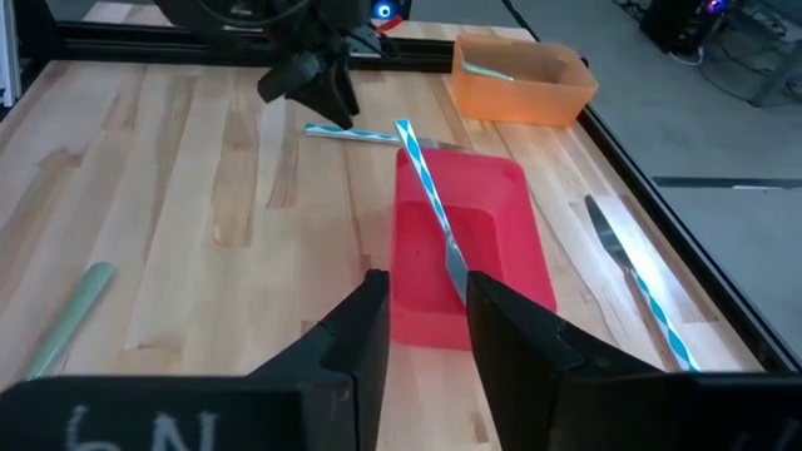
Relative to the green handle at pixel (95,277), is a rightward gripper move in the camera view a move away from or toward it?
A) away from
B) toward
A)
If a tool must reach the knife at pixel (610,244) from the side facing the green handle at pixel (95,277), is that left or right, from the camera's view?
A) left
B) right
A)
